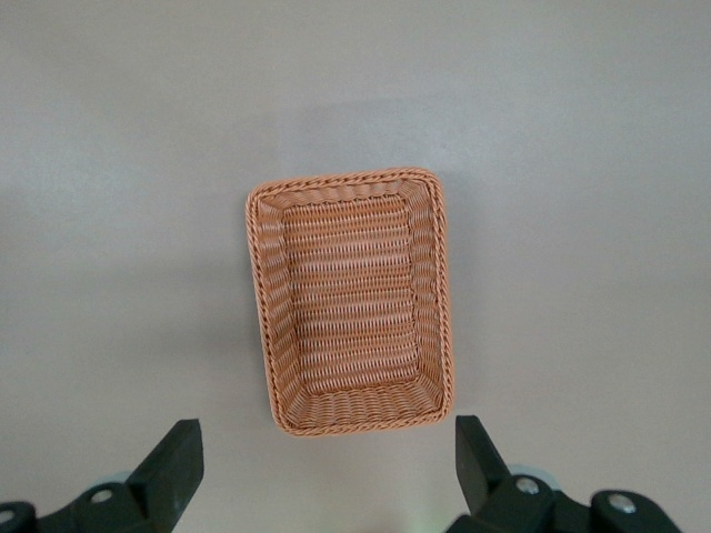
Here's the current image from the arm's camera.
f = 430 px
I want to know how far the spot at pixel <441, 72> is from the camera. Report lengths in meters. Just the number.
0.562
From the camera, how far is the spot at pixel <446, 144> (meters)? Just the number.
0.578
Which one is deeper in the image, the spot at pixel <250, 468> or the spot at pixel <492, 86>?
spot at pixel <250, 468>
Measure how far the spot at pixel <613, 503> and the spot at pixel <492, 86> are from each other. Report lengths in meters. Just the number.
0.568
Let me know the depth of the spot at pixel <369, 285>. Report lengths in meters. Just the number.
0.608
Which has the larger distance to the camera, the spot at pixel <352, 354> or the spot at pixel <613, 503>?
spot at pixel <352, 354>
Now find how far the spot at pixel <369, 285> is from the spot at pixel <441, 72>. Report lengths in meters. Just the number.
0.301
The spot at pixel <446, 144> to the spot at pixel <352, 354>, how far (meters)? Just the number.
0.321
